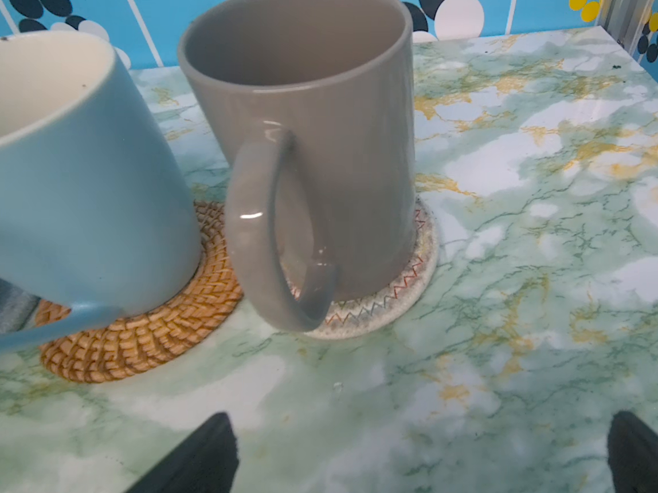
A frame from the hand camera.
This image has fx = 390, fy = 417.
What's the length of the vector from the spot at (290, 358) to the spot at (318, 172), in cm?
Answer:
About 9.9 cm.
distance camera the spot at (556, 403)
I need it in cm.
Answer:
About 15.4 cm.
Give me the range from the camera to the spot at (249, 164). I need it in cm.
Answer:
About 11.6 cm.
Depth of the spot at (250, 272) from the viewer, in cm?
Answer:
About 11.9 cm.
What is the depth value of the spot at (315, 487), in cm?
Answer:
About 16.2 cm.
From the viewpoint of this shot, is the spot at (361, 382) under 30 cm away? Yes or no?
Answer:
Yes.
